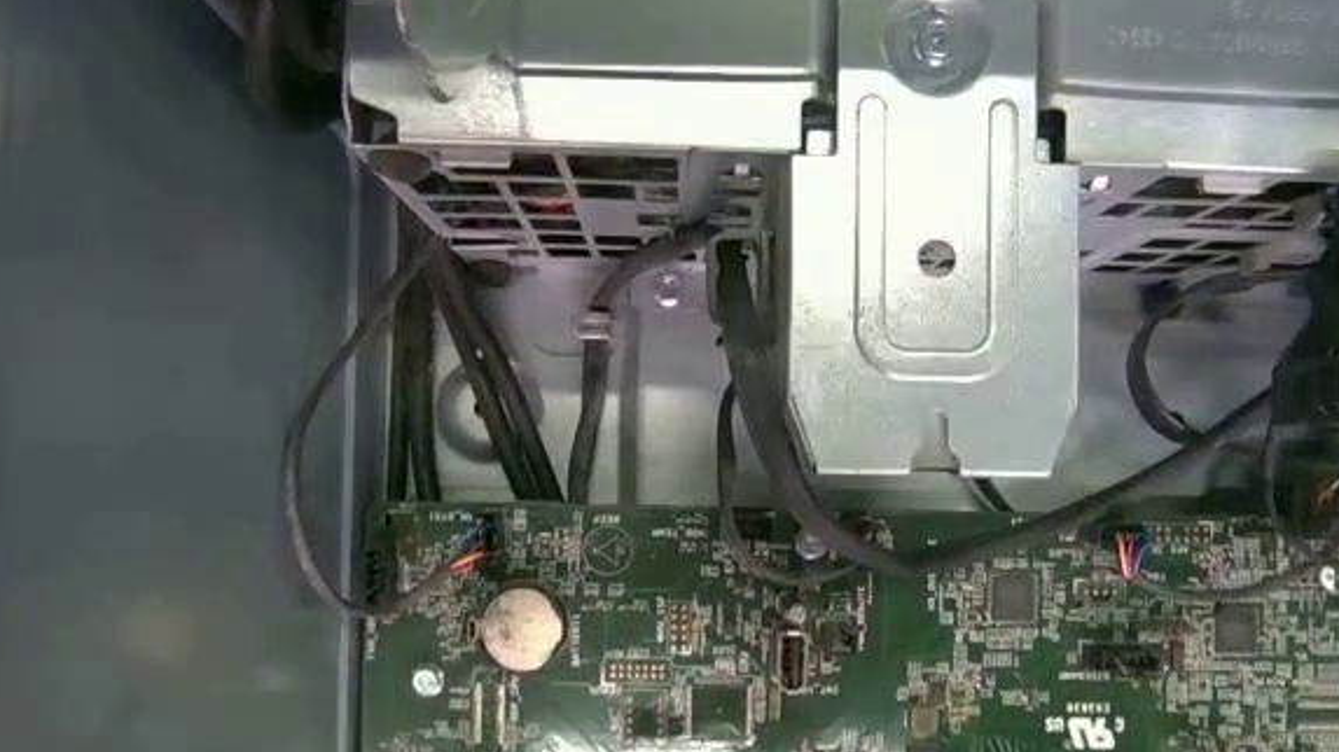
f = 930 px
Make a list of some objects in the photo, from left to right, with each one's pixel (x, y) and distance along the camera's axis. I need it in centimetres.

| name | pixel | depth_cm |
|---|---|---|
| black cable | [398, 440] | 24.4 |
| black cable | [421, 421] | 24.7 |
| black cable | [480, 356] | 24.1 |
| black cable | [594, 388] | 24.8 |
| black cable | [751, 564] | 23.3 |
| black cable | [760, 400] | 16.1 |
| black cable | [989, 496] | 24.1 |
| black cable | [1164, 421] | 22.7 |

